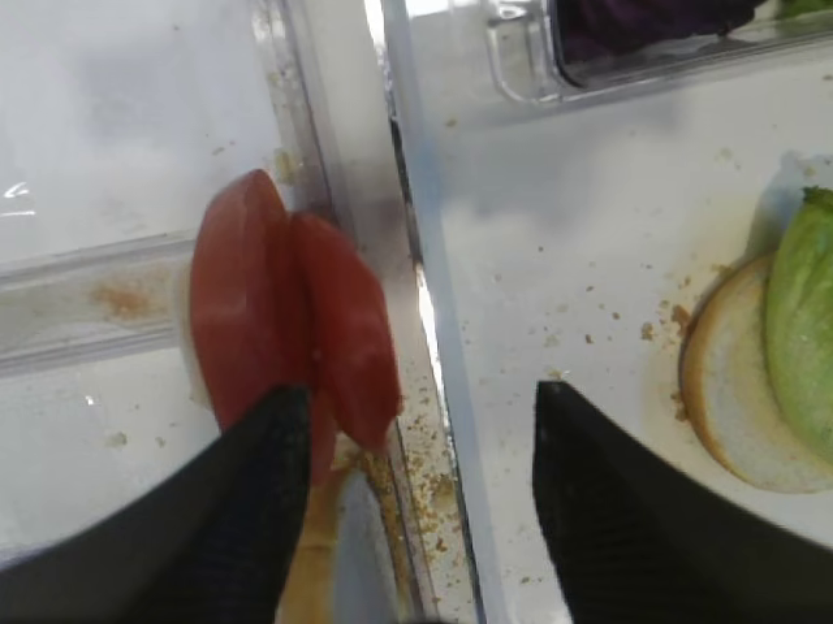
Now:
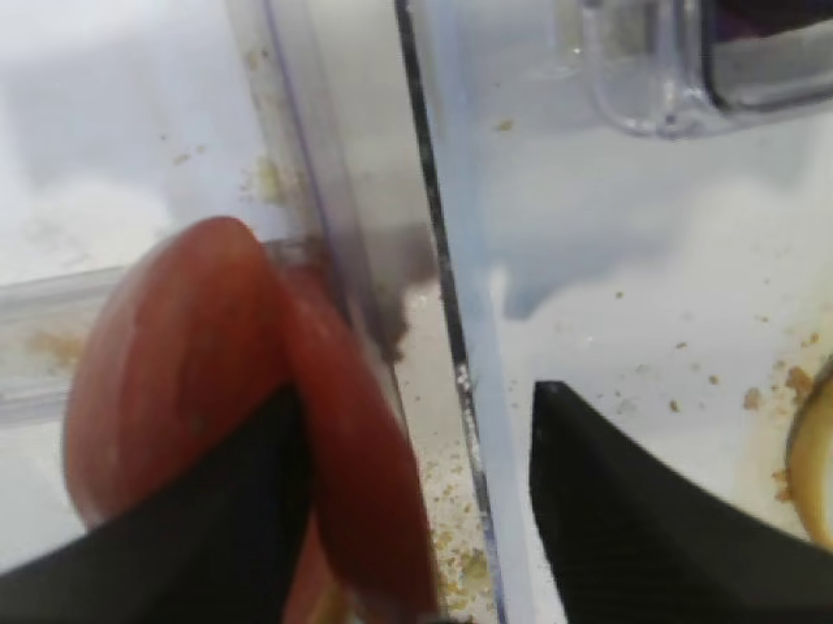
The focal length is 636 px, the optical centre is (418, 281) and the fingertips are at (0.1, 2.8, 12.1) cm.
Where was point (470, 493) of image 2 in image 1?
[436, 423]
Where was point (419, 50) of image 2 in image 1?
[390, 64]
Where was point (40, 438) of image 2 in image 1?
[92, 378]
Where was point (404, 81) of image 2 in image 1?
[379, 83]
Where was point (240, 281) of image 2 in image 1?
[279, 214]
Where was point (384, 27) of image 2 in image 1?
[364, 48]
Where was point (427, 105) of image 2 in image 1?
[396, 104]
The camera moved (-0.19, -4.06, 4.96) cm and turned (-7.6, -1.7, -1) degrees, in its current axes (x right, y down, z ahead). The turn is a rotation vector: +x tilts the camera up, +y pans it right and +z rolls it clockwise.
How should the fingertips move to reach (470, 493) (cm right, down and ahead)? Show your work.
Match in image 1: (436, 423)
Lens distortion: small
Corrected for the turn = (436, 423) rotated by (7.6, 1.7, 1) degrees = (453, 337)
Disparity in y = 337 - 493 = -156 px
Pixels from centre = 337 - 281 = 56 px
Depth = (focal length · move down - pixels from centre · move ahead) / disparity = (636 · (-4.06) - 56 · 4.96) / (-156) = (-2582.16 - 277.76) / (-156) = -2859.92 / (-156) = 18.3 cm
Right of the camera = (x - centre x) · depth / focal length = (470 - 418) · 18.3 / 636 = 1.5 cm
Down from the camera = (y - centre y) · depth / focal length = (493 - 281) · 18.3 / 636 = 6.1 cm
From the fingertips = (right, down, depth) - fingertips = (1.5, 6.1, 18.3) - (0.1, 2.8, 12.1) = (1.4, 3.3, 6.2) cm
Would the fingertips close on that exact spot? no
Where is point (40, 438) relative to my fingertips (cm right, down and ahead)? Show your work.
Match in image 1: (92, 378)
Lens distortion: small
Corrected for the turn = (92, 378) rotated by (7.6, 1.7, 1) degrees = (118, 287)
Disparity in y = 287 - 438 = -151 px
Pixels from centre = 287 - 281 = 6 px
Depth = (focal length · move down - pixels from centre · move ahead) / disparity = (636 · (-4.06) - 6 · 4.96) / (-151) = (-2582.16 - 29.76) / (-151) = -2611.92 / (-151) = 17.3 cm
Right of the camera ≈ -10.1 cm
Down from the camera ≈ 4.2 cm
From the fingertips = (right, down, depth) - fingertips = (-10.1, 4.2, 17.3) - (0.1, 2.8, 12.1) = (-10.2, 1.4, 5.2) cm
Would the fingertips close on that exact spot? no
